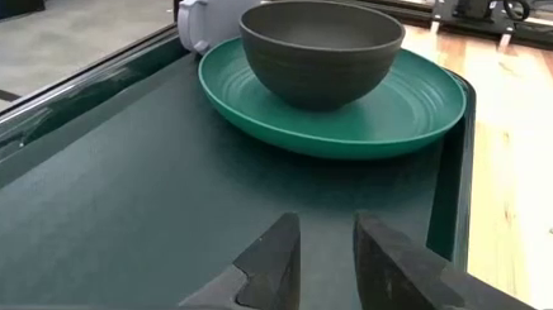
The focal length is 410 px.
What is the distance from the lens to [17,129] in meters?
0.333

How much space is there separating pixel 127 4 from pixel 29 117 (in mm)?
3322

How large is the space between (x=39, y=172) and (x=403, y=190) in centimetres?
27.5

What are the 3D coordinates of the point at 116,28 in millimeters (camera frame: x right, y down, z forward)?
(-1085, -860, 2832)

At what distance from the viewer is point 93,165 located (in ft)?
1.049

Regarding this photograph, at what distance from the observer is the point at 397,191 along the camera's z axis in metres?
0.314

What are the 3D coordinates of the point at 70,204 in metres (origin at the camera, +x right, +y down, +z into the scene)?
(-0.140, 0.034, 0.283)

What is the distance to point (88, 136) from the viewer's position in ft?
1.152

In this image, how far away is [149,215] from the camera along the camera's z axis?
279mm

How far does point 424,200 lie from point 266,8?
24.3 cm

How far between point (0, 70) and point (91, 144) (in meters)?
2.322

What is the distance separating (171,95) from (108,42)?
249.6 centimetres

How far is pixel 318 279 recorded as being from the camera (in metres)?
0.242

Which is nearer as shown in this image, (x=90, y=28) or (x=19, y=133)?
(x=19, y=133)

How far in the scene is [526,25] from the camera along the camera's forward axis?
0.637m

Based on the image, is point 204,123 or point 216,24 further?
point 216,24

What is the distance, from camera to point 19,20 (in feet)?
9.331

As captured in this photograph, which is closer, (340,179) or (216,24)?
(340,179)

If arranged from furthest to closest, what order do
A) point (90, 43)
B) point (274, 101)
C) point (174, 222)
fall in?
point (90, 43), point (274, 101), point (174, 222)

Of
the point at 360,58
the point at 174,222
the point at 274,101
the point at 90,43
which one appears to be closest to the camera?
the point at 174,222

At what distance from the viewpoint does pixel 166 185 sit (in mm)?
305

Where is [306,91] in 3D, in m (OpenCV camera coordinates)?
(0.026, -0.053, 0.347)
